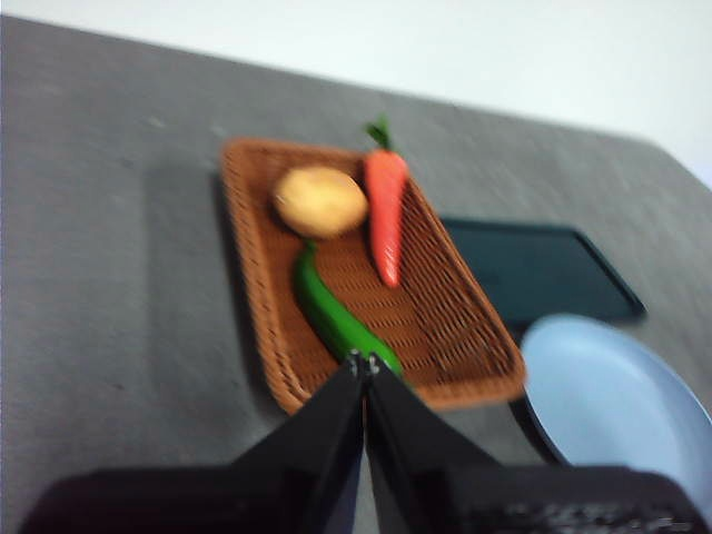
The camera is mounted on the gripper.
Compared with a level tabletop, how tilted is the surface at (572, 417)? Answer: Roughly 2°.
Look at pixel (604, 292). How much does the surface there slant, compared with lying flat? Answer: Roughly 2°.
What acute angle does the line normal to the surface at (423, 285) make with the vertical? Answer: Roughly 60°.
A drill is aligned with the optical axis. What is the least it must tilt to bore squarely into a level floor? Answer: Roughly 50°.
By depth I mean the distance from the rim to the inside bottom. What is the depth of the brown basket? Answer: Roughly 1.9 in.
